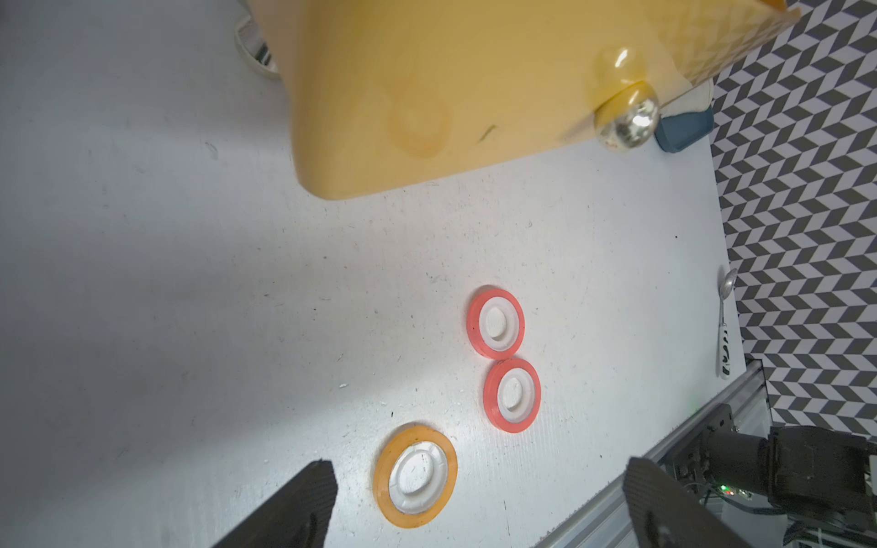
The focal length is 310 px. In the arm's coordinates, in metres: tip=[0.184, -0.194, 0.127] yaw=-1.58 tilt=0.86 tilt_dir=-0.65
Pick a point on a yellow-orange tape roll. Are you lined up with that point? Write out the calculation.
Yellow-orange tape roll: pixel (412, 436)
Going straight down, the gripper lands at: (351, 405)
Gap right in the image ≈ 0.039 m
Gap up in the image ≈ -0.022 m
Image right, in the arm's axes = (cos(yaw), sin(yaw)) = (cos(-1.58), sin(-1.58)) = (-0.009, -1.000)
Image up, in the arm's axes = (-sin(yaw), cos(yaw)) = (1.000, -0.009)
Move = gap right · image right + gap up · image up = 0.039 · (-0.009, -1.000) + (-0.022) · (1.000, -0.009) = (-0.022, -0.039) m
Target = tip + move = (0.184, -0.194) + (-0.022, -0.039) = (0.162, -0.233) m
Distance to move = √((-0.022)² + (-0.039)²) = 0.045 m
Lined up (within 0.02 m)? 0.045 ≥ 0.02, so no
